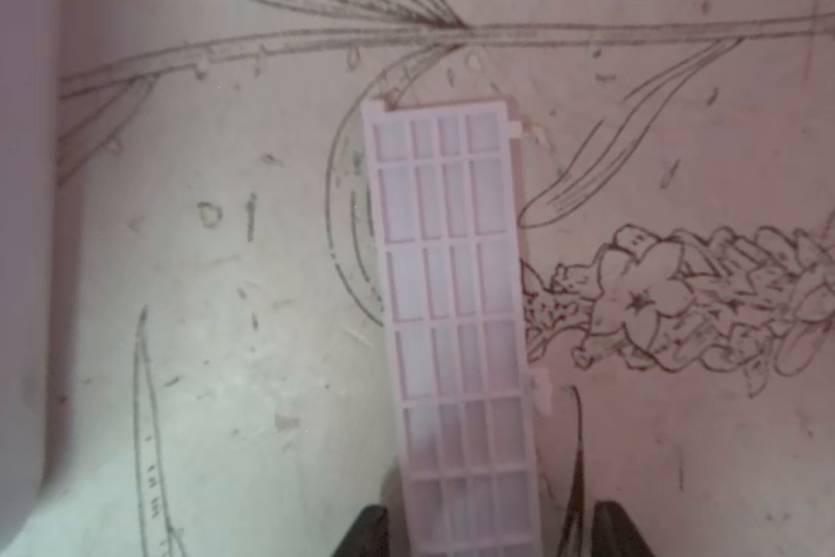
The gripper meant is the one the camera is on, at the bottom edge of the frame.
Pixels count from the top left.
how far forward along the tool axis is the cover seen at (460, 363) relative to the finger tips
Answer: 1.3 cm.
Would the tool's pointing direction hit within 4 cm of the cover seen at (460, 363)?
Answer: Yes.
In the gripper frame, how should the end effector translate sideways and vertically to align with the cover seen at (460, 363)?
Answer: Left: 0.6 cm / up: 2.6 cm.
